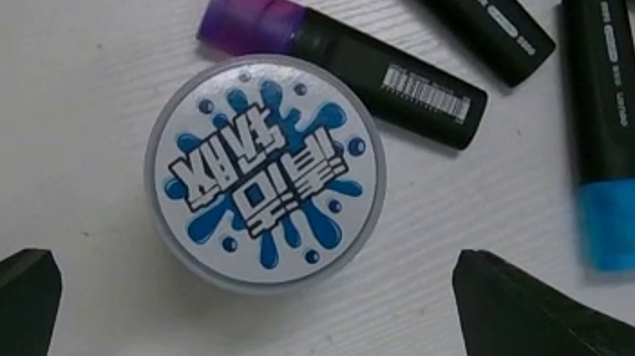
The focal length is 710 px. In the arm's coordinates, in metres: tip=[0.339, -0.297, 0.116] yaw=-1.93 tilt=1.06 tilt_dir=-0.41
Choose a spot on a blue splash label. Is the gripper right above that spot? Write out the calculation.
Blue splash label: pixel (266, 159)
Where the gripper would land: (247, 272)
Gap right in the image ≈ 0.005 m
Gap up in the image ≈ 0.029 m
Image right, in the arm's axes = (cos(yaw), sin(yaw)) = (cos(-1.93), sin(-1.93)) = (-0.352, -0.936)
Image up, in the arm's axes = (-sin(yaw), cos(yaw)) = (0.936, -0.352)
Move = gap right · image right + gap up · image up = 0.005 · (-0.352, -0.936) + 0.029 · (0.936, -0.352) = (0.025, -0.015) m
Target = tip + move = (0.339, -0.297) + (0.025, -0.015) = (0.364, -0.312) m
Distance to move = √(0.025² + (-0.015)²) = 0.029 m
Lined up (within 0.02 m)? 0.029 ≥ 0.02, so no
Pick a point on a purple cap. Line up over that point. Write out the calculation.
Purple cap: pixel (246, 22)
Where the gripper would land: (247, 272)
Gap right in the image ≈ 0.002 m
Gap up in the image ≈ 0.088 m
Image right, in the arm's axes = (cos(yaw), sin(yaw)) = (cos(-1.93), sin(-1.93)) = (-0.352, -0.936)
Image up, in the arm's axes = (-sin(yaw), cos(yaw)) = (0.936, -0.352)
Move = gap right · image right + gap up · image up = 0.002 · (-0.352, -0.936) + 0.088 · (0.936, -0.352) = (0.082, -0.033) m
Target = tip + move = (0.339, -0.297) + (0.082, -0.033) = (0.421, -0.330) m
Distance to move = √(0.082² + (-0.033)²) = 0.088 m
Lined up before the move (within 0.02 m)? 0.088 ≥ 0.02, so no
